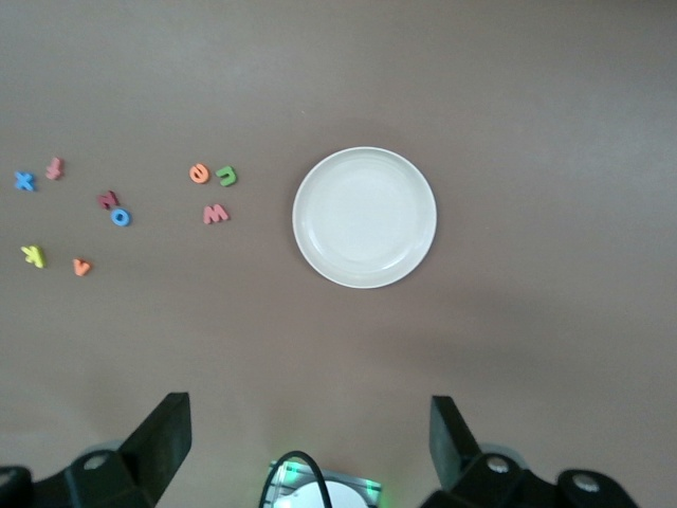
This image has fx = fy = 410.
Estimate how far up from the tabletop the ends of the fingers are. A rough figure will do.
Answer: 445 millimeters
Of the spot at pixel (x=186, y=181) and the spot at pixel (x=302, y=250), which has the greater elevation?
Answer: The spot at pixel (x=302, y=250)
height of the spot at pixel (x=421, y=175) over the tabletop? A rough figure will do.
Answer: 24 millimeters
